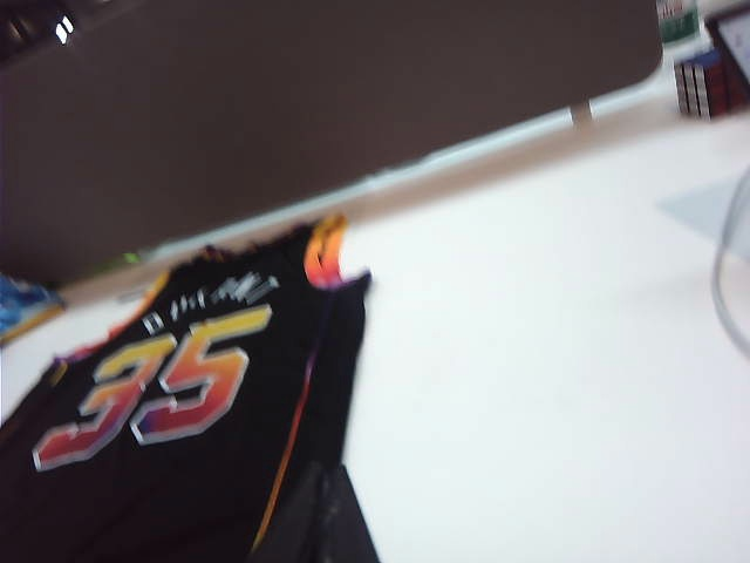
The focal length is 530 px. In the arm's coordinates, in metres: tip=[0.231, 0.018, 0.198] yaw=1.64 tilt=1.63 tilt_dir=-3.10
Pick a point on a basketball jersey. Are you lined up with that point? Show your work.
Basketball jersey: pixel (157, 446)
Spot straight below the gripper: below the image
Offset right in the image: about -0.254 m
Offset up in the image: about 0.253 m
Image right, in the arm's axes = (cos(yaw), sin(yaw)) = (cos(1.64), sin(1.64)) = (-0.069, 0.998)
Image up, in the arm's axes = (-sin(yaw), cos(yaw)) = (-0.998, -0.069)
Move = offset right * image right + offset up * image up = -0.254 * (-0.069, 0.998) + 0.253 * (-0.998, -0.069) = (-0.235, -0.271) m
Target = tip + move = (0.231, 0.018) + (-0.235, -0.271) = (-0.004, -0.253) m
Distance to move = sqrt((-0.235)^2 + (-0.271)^2) = 0.359 m
Lined up (within 0.02 m)? 0.359 >= 0.02, so no
